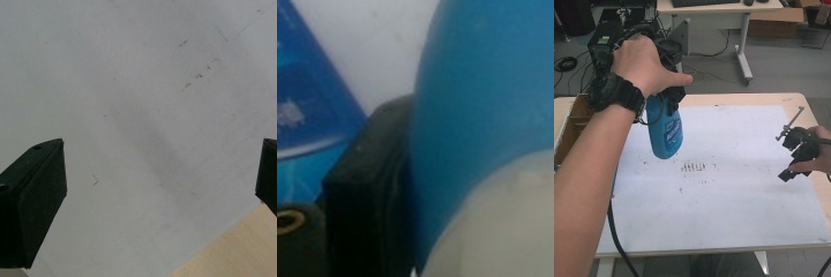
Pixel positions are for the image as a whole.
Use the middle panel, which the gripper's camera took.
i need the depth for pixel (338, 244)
77 mm

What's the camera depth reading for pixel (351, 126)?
385 mm

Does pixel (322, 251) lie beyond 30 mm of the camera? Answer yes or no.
yes

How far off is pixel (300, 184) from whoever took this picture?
298 mm

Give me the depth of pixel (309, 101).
355 mm

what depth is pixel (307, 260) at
66 mm

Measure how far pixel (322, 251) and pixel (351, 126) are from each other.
321 mm

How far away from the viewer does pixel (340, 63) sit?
416 mm

